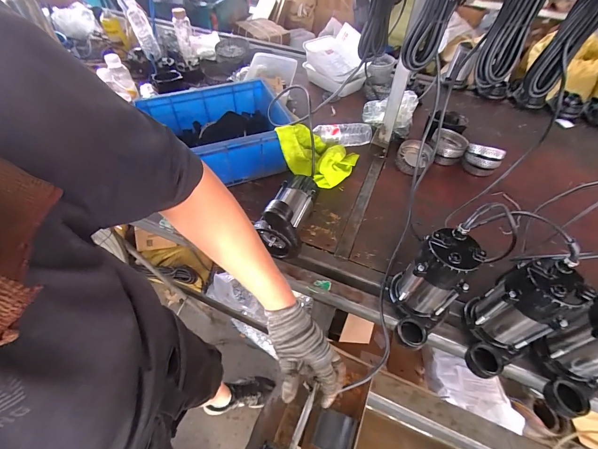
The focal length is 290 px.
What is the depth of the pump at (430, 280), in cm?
52.3
